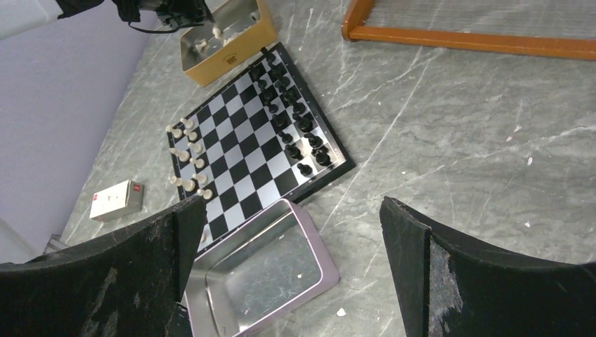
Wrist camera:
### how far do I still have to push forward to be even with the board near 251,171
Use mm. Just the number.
212

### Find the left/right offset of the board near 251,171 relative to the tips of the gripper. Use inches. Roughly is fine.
3 left

